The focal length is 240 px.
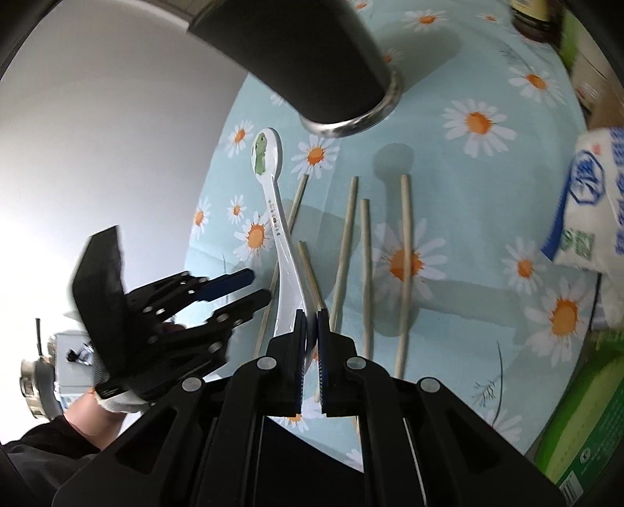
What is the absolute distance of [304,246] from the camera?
8.42 inches

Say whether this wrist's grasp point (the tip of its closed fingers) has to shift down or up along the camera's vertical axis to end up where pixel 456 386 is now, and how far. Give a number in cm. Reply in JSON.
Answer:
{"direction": "down", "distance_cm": 5.4}

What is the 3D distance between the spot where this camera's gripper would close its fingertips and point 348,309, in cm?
6.2

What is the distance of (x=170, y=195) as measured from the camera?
46.98 inches

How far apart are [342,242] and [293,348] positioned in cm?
11.8

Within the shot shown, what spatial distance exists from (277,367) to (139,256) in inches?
55.55

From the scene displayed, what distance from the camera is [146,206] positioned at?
1089 millimetres

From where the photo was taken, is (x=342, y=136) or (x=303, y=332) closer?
(x=303, y=332)

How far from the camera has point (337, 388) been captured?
69 millimetres

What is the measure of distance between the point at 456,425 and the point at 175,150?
1.523m

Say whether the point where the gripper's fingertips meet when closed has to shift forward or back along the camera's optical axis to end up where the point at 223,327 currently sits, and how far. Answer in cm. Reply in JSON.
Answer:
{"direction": "forward", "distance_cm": 3.8}

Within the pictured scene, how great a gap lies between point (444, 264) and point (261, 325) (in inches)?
6.95

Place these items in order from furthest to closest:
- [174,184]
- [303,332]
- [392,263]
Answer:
[174,184] → [392,263] → [303,332]

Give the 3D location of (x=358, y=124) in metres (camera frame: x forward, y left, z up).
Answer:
(0.189, -0.044, 0.122)

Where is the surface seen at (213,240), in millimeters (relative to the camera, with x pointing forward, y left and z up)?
(298, 127, 24)

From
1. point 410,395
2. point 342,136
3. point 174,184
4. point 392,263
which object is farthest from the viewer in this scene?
point 174,184

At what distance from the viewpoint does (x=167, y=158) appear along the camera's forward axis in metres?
1.110

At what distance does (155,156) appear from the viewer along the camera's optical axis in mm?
1044

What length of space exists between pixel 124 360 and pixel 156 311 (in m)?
0.069

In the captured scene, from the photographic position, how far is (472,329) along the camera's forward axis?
129 millimetres

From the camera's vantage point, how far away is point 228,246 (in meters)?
0.276

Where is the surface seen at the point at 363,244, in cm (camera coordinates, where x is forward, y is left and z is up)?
(18.2, -4.2, 1.1)

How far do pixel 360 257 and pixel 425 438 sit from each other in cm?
14.5

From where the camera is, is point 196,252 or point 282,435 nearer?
point 282,435

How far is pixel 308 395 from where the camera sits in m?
0.194

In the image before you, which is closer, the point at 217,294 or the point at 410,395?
the point at 410,395

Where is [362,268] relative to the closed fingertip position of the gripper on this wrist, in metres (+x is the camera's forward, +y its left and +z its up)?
(0.051, -0.040, 0.030)
